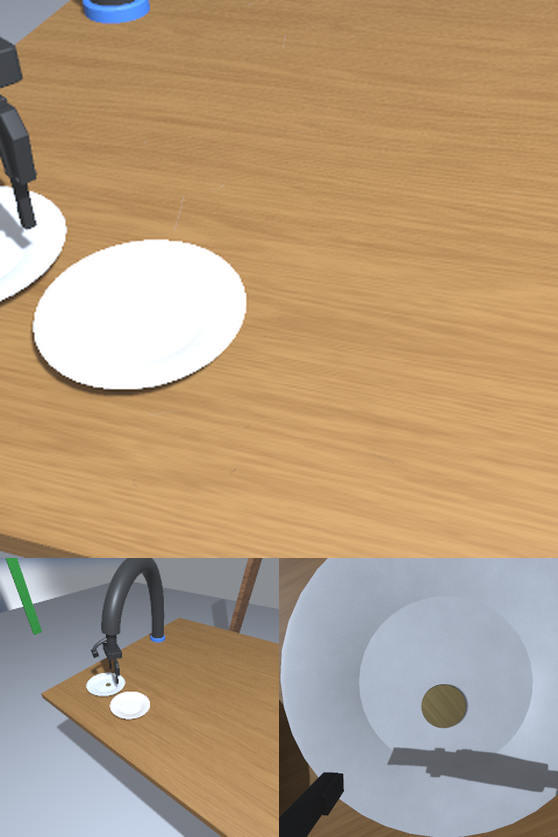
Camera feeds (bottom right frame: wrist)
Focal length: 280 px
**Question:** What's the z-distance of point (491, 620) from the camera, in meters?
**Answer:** 0.146 m.

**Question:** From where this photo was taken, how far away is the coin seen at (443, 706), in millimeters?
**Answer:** 154 mm.

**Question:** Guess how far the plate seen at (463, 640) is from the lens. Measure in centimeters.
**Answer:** 14.9 cm.

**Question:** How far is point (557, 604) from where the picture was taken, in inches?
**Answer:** 5.3 in.

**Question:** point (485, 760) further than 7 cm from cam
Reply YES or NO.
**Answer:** YES.

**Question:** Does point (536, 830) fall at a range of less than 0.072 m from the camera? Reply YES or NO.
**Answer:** NO.

